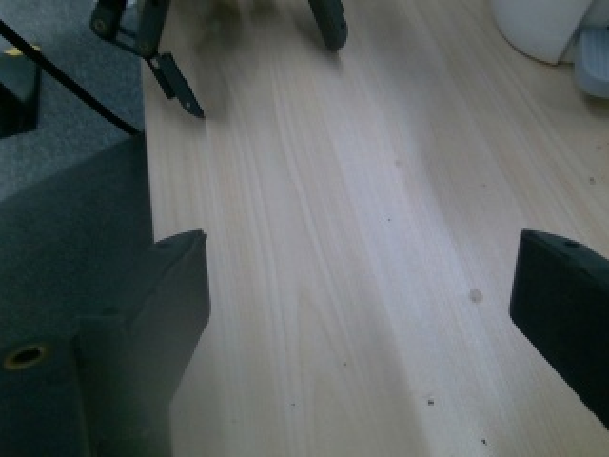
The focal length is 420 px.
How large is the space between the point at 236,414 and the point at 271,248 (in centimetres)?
8.0

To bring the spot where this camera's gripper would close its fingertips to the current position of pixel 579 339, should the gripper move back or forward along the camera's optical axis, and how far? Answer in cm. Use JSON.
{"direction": "back", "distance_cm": 3.7}

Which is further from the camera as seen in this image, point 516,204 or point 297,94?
point 297,94

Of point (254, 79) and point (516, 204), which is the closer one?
point (516, 204)

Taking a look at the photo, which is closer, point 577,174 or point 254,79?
point 577,174

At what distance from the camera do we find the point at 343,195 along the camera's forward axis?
0.731 ft

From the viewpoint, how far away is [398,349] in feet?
0.611

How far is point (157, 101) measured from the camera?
0.270m

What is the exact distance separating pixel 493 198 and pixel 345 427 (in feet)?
0.436

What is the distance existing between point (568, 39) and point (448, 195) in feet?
0.356

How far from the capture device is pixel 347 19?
27.8cm

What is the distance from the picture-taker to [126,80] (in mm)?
1205

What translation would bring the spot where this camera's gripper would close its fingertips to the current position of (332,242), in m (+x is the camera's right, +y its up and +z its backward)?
(0.000, -0.001, -0.100)

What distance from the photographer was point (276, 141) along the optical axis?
0.244 meters

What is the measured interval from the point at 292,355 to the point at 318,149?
0.114 m

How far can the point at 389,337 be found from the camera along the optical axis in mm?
189

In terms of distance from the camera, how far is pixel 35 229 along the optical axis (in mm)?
313

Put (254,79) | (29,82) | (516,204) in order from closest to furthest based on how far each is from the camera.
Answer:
(516,204) → (254,79) → (29,82)

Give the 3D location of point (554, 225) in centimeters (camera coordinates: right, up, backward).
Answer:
(12.4, 0.1, -19.9)

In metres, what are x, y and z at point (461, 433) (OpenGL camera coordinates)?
(0.066, -0.085, -0.169)

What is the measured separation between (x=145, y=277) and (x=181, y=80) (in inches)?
7.25

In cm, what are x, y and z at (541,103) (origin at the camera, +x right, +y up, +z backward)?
(13.6, 7.1, -22.9)

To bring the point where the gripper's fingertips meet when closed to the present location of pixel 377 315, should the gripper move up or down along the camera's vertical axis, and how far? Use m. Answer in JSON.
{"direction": "down", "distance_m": 0.035}

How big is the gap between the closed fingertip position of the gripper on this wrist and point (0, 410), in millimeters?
80

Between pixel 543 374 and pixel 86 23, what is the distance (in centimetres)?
157.8

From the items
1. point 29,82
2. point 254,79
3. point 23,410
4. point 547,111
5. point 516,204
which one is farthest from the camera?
point 29,82

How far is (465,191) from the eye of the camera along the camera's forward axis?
21.4cm
